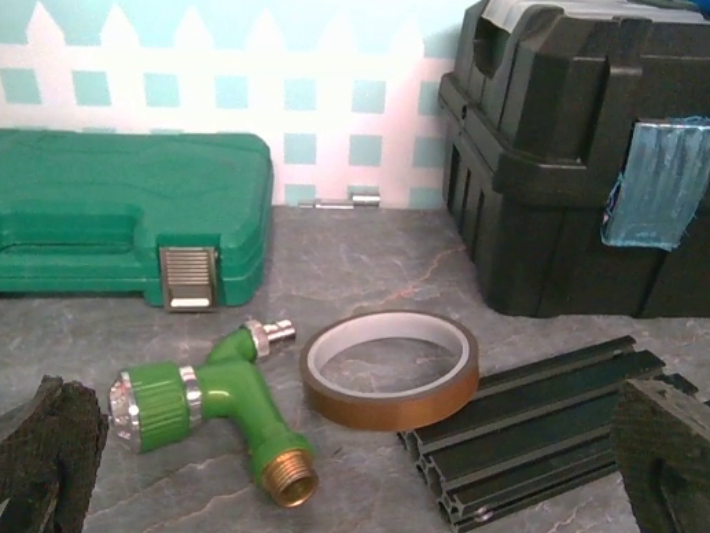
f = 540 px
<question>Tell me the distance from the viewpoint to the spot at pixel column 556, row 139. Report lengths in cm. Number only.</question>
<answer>28.3</answer>
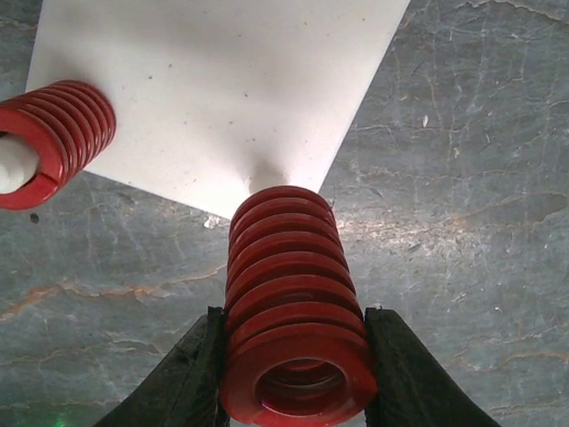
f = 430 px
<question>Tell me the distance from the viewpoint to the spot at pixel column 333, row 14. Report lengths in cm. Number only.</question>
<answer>15.7</answer>
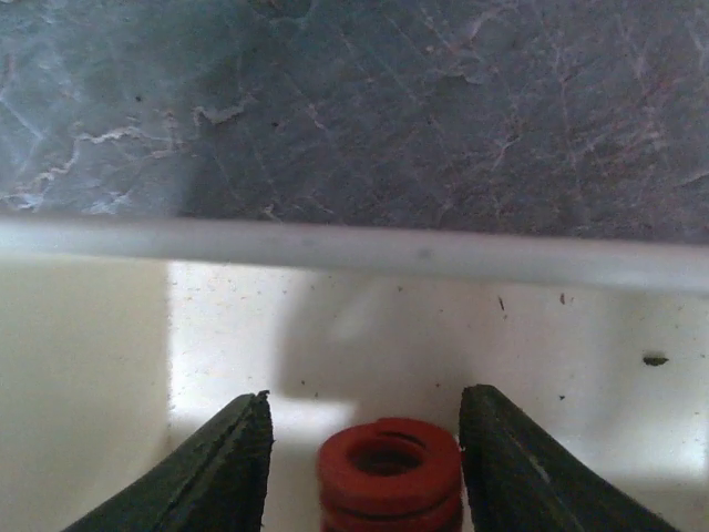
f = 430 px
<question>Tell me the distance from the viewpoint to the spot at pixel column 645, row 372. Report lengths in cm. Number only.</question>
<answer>9.5</answer>
